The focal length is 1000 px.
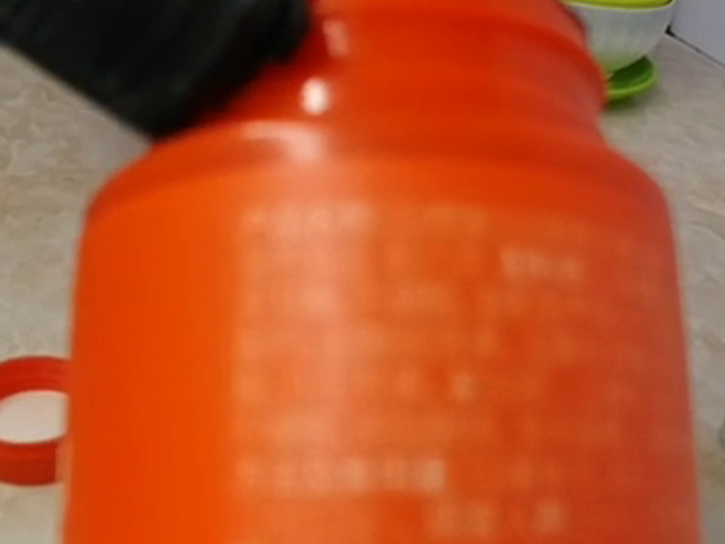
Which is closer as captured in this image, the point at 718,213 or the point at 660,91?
the point at 718,213

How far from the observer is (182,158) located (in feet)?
0.224

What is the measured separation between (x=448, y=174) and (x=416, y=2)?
1.6cm

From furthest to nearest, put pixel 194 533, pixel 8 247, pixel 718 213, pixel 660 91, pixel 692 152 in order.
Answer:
pixel 660 91, pixel 692 152, pixel 718 213, pixel 8 247, pixel 194 533

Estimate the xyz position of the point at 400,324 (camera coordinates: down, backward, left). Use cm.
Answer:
(0.3, -6.0, -0.2)

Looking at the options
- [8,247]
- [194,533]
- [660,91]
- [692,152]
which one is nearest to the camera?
[194,533]

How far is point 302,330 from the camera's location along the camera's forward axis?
6.1 centimetres

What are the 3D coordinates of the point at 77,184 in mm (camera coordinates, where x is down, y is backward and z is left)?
(-45, -514, 149)

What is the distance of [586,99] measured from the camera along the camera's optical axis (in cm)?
8.3

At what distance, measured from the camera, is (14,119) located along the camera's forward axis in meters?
0.574

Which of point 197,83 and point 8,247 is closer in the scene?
point 197,83

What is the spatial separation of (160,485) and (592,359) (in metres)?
0.029

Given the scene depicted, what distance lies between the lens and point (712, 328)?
454mm

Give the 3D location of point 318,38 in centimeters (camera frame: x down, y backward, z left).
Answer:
(-1.7, -7.2, 0.3)

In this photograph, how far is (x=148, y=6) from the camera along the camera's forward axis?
74mm

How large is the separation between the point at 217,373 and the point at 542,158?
0.026 metres

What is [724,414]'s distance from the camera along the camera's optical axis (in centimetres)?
40.0

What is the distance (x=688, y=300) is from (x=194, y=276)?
17.43 inches

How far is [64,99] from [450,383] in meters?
0.588

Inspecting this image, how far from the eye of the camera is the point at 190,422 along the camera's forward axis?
0.204 ft

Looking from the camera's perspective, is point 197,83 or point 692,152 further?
point 692,152

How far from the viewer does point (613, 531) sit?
0.202 ft
